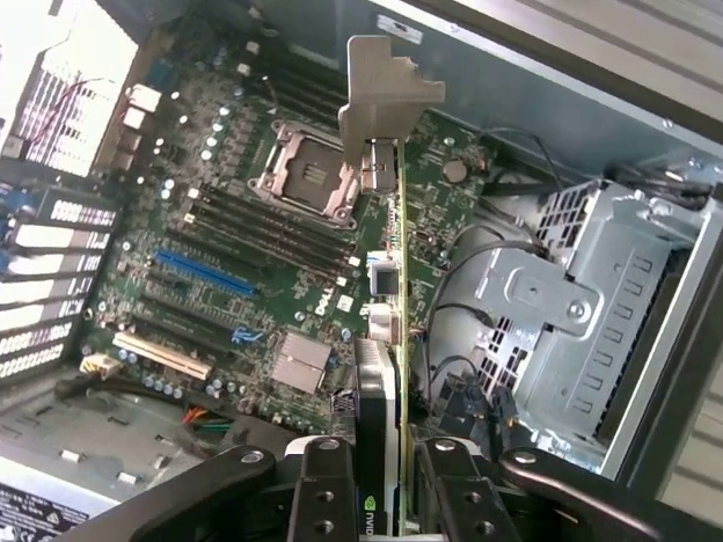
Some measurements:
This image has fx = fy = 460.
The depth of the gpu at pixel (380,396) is 12.6 cm.
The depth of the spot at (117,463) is 29.5 cm.
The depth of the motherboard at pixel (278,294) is 40.6 cm.
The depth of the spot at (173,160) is 39.7 cm.
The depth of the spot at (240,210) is 40.0 cm.
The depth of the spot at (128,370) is 40.3 cm.
